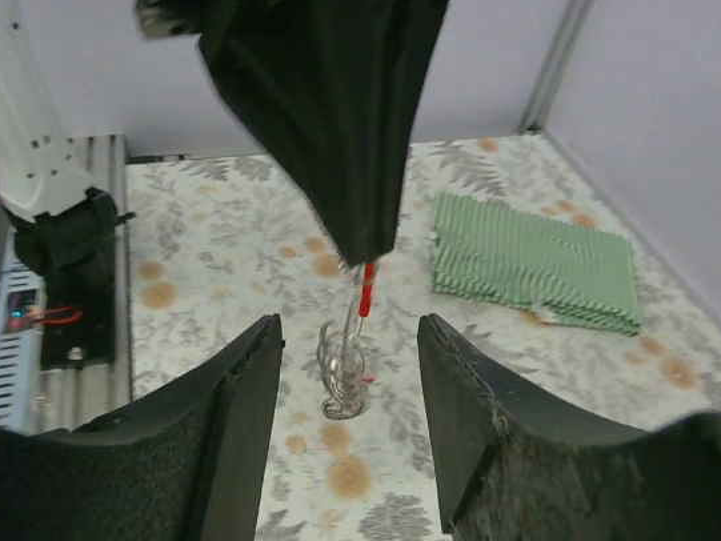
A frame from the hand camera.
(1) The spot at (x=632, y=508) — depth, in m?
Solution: 0.044 m
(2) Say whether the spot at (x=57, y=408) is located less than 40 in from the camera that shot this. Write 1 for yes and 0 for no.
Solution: 1
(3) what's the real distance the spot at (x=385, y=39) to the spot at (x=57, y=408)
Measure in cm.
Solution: 49.4 cm
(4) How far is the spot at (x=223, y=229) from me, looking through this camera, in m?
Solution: 0.671 m
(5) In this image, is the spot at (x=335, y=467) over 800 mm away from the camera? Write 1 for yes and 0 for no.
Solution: 0
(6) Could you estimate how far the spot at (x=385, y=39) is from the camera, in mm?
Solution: 132 mm
